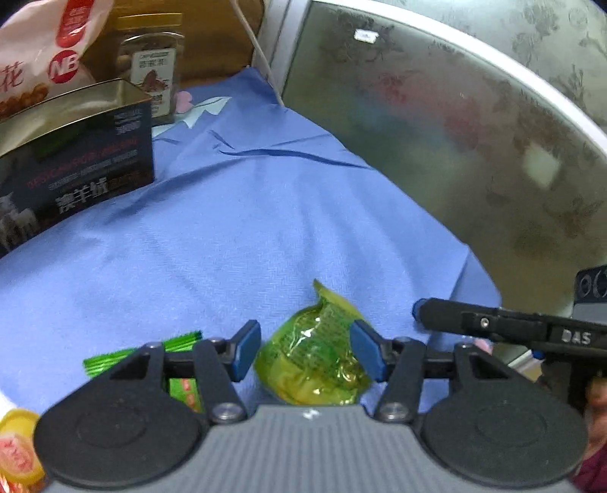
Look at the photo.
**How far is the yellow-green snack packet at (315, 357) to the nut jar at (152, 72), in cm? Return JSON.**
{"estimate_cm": 37.0}

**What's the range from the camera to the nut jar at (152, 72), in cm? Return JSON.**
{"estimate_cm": 25.6}

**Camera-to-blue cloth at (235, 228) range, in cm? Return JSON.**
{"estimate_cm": 22.4}

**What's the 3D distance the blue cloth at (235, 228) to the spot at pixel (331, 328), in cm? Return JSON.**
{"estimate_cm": 11.9}

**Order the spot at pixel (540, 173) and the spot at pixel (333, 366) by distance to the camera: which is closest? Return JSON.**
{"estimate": "spot at pixel (333, 366)"}

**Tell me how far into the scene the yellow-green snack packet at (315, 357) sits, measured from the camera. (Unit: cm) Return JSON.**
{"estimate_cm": 14.3}

